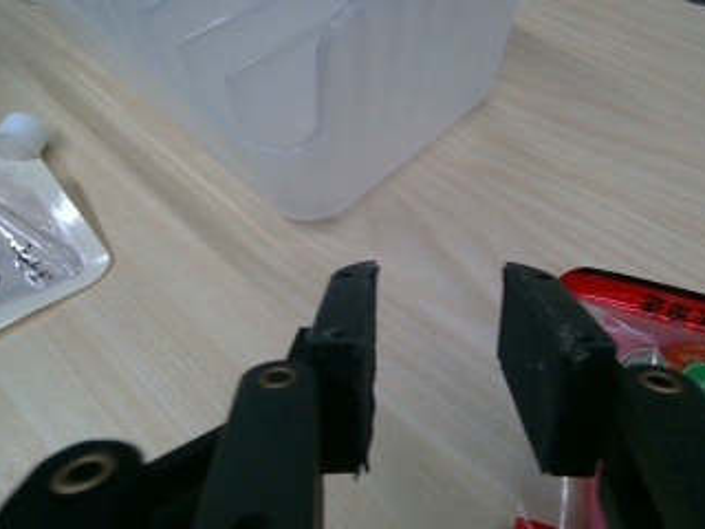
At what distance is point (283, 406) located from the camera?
0.064 metres

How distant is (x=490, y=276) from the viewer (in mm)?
184

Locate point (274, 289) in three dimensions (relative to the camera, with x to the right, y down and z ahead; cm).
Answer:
(-2.9, 1.0, 18.7)

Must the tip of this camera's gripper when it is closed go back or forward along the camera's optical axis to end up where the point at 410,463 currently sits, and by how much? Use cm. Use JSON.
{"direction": "forward", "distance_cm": 3.9}

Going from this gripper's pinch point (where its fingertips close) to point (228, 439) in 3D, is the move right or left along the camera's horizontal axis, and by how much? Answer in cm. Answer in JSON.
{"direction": "left", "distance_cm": 3.3}

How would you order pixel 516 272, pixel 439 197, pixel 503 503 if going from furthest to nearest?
pixel 439 197, pixel 503 503, pixel 516 272

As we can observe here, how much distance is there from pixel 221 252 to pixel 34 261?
70 mm

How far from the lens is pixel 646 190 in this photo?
201 mm

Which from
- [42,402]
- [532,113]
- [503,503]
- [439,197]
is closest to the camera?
[503,503]

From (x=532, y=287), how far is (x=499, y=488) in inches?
3.47

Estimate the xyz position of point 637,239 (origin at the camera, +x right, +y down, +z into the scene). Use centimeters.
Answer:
(11.8, -1.0, 18.8)

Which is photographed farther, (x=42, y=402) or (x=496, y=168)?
(x=496, y=168)

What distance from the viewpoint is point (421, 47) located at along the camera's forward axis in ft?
0.534

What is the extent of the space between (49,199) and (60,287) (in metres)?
0.039

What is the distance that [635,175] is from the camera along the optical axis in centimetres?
20.6

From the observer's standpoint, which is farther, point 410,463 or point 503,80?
point 503,80

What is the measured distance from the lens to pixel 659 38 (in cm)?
25.6

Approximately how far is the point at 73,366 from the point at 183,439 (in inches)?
2.01

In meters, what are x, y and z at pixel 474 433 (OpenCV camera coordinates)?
(0.040, 0.055, 0.153)

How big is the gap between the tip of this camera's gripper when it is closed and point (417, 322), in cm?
6.7

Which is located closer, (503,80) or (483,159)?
(483,159)

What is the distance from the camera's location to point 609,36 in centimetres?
26.1

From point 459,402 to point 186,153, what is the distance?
0.544 ft

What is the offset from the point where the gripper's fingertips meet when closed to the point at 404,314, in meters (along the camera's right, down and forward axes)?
(0.001, 0.012, 0.067)

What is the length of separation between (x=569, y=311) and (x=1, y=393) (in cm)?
18.7

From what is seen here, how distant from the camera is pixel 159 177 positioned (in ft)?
0.731

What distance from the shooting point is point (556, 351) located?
0.229 feet
